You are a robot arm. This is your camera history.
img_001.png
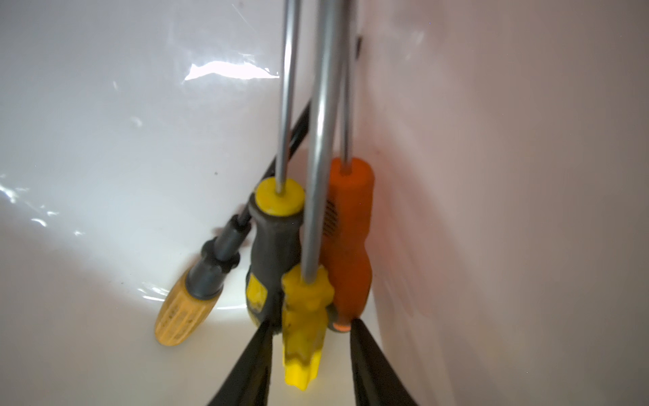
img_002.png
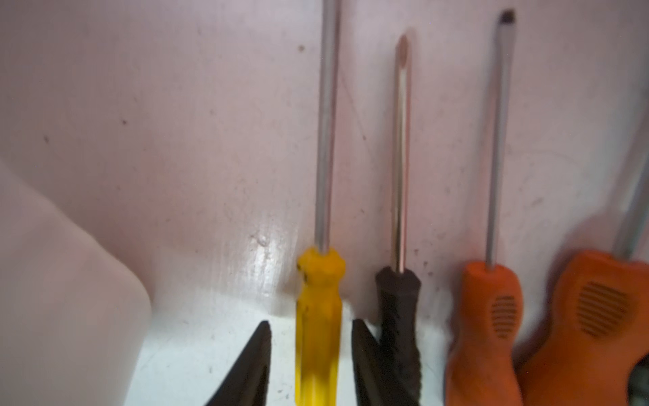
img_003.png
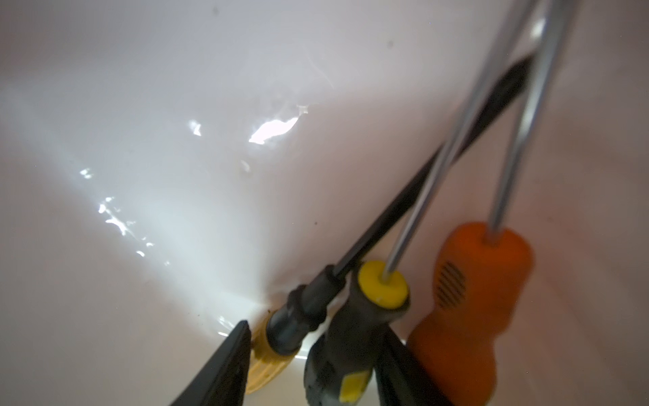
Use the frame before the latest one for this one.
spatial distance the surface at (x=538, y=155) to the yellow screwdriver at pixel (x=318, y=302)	3.4 inches
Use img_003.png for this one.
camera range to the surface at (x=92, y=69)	2.4 inches
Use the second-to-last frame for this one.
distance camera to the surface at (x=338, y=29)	2.7 inches
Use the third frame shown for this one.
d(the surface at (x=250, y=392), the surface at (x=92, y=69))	4.1 inches
